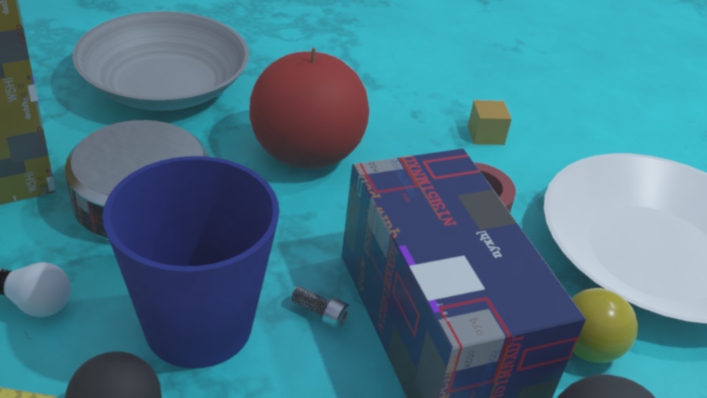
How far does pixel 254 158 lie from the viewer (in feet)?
1.780

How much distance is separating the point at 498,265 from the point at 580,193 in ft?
0.554

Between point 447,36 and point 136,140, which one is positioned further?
point 447,36

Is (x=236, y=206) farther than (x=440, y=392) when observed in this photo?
Yes

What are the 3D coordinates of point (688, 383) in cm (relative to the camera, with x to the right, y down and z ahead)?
(18.2, 10.0, 42.9)

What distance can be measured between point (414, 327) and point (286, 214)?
0.152 m

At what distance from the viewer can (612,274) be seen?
48.2 centimetres

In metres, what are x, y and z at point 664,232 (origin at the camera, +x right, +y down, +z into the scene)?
(0.203, 0.022, 0.517)

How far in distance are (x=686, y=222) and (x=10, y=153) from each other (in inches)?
16.92

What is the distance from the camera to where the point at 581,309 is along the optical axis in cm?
41.6

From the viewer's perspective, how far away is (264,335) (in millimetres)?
427

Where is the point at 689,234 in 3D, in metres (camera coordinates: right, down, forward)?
(0.220, 0.023, 0.518)

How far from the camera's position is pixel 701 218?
526mm

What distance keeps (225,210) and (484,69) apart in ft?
1.061

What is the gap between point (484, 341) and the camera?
34.4 centimetres

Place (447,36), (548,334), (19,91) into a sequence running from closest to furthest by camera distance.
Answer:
(548,334) < (19,91) < (447,36)

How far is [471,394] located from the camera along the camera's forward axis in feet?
1.213

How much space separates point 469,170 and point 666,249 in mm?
160

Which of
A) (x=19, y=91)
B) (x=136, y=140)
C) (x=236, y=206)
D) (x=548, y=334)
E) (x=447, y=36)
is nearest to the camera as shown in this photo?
(x=548, y=334)

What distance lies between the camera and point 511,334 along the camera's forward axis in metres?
0.349

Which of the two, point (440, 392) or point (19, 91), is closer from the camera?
point (440, 392)

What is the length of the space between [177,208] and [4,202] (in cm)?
14.0

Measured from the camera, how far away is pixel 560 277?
482 mm
